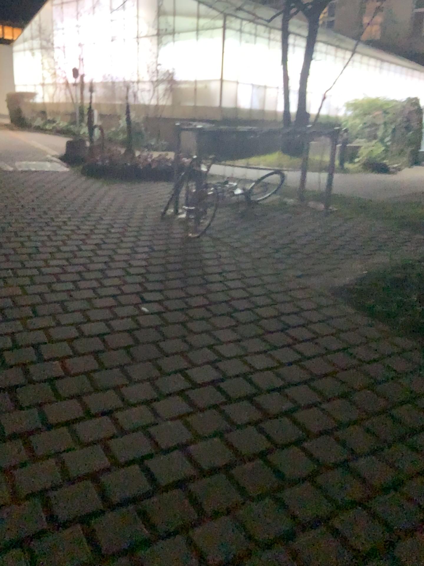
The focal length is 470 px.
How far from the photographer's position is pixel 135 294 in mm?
3768

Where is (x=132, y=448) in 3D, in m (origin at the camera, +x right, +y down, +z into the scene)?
(-0.35, 0.75, 2.07)

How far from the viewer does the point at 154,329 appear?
10.6 ft

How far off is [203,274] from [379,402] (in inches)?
85.1

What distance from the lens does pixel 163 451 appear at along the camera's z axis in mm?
2072

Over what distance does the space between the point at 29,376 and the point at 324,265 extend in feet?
10.00

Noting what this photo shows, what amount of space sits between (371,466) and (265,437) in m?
0.48

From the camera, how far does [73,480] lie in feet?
6.15

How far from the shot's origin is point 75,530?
165 centimetres

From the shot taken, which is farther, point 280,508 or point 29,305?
point 29,305

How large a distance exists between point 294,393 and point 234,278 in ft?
6.00

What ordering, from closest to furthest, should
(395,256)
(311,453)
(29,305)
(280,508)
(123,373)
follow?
(280,508) < (311,453) < (123,373) < (29,305) < (395,256)

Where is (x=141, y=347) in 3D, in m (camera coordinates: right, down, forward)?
(-0.44, 0.45, 2.99)

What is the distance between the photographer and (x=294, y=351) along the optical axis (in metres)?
3.05

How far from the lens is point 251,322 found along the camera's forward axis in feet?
11.3

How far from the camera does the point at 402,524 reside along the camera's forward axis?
1786 millimetres

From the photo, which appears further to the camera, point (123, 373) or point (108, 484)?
point (123, 373)

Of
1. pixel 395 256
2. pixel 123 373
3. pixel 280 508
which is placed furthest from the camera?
pixel 395 256

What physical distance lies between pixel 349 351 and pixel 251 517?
157 centimetres

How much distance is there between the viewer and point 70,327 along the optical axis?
313cm

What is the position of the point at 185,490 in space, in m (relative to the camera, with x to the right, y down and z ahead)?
(-0.10, 0.84, 1.86)

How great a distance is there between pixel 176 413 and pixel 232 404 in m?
0.30

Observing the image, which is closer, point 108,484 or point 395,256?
point 108,484
